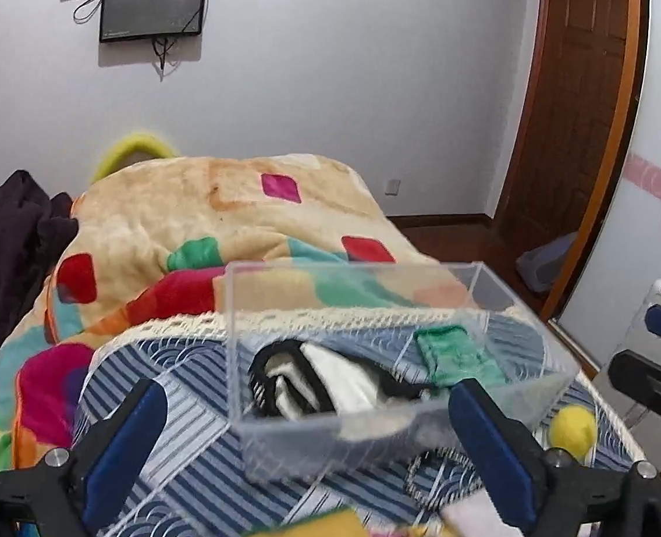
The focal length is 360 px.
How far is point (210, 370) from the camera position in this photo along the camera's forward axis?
27.1 cm

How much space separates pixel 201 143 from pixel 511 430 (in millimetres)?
1519

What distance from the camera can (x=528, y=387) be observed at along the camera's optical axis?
0.205m

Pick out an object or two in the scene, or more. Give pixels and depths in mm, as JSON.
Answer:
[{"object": "striped blue cloth", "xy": [169, 454], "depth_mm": 196}]

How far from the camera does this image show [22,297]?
44.9 centimetres

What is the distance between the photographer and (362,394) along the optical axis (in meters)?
0.246

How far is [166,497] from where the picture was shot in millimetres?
170

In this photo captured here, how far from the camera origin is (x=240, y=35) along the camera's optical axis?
3.848 feet

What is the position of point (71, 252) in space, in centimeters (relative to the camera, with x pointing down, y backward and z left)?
(-3.3, -50.3, 44.6)

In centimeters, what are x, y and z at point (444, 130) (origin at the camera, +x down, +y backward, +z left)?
(-77.3, -182.4, -64.3)

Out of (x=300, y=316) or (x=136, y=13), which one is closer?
(x=300, y=316)

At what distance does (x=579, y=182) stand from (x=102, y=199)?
2099mm

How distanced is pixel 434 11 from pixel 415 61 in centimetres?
31.2

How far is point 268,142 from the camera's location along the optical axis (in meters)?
1.487

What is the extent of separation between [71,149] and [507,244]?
244.6cm

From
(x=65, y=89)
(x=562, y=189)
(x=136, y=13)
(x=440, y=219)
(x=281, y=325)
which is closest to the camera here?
(x=281, y=325)

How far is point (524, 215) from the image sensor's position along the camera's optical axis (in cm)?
198.6

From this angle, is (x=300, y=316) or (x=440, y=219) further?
(x=440, y=219)
